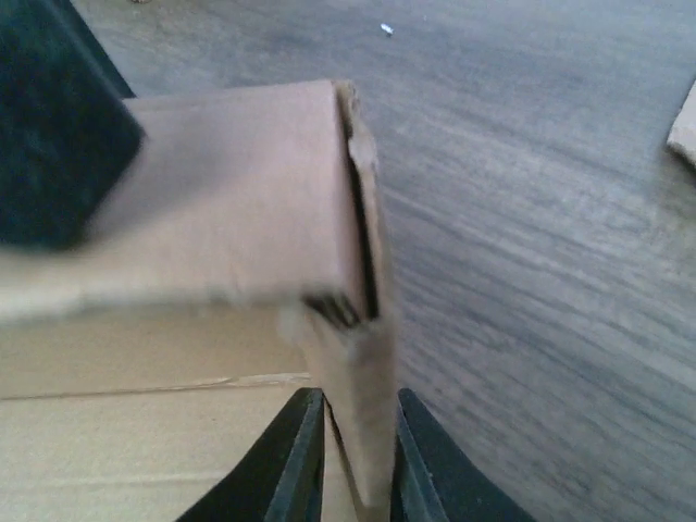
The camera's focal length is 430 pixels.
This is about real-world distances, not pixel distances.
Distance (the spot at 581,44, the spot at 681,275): 7in.
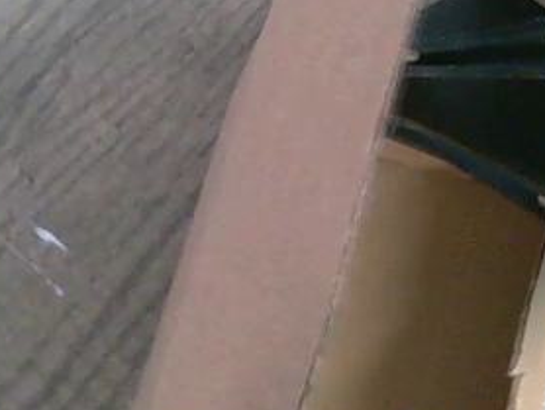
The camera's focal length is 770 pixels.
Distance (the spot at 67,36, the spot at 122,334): 4in.
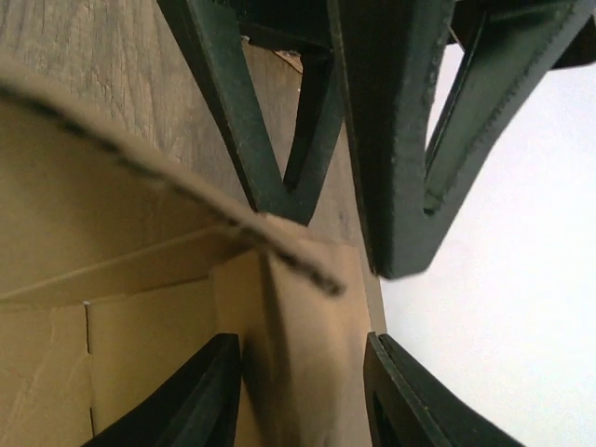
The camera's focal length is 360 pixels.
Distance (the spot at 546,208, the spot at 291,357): 19in.
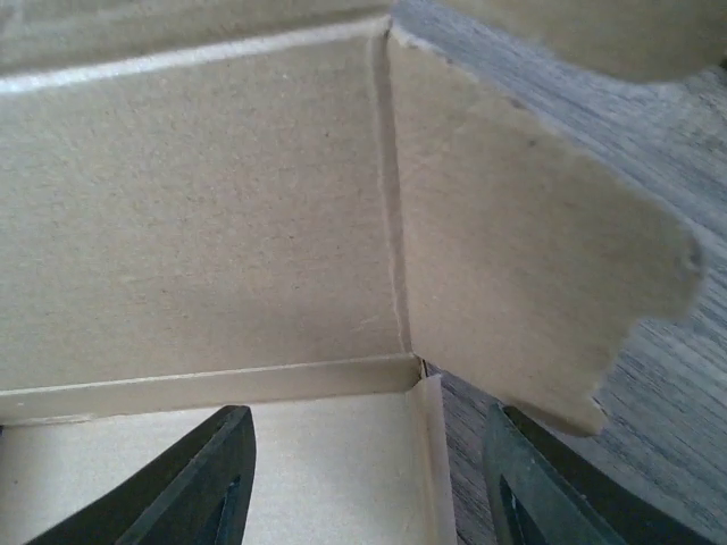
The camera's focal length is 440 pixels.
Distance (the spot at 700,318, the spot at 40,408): 10in.
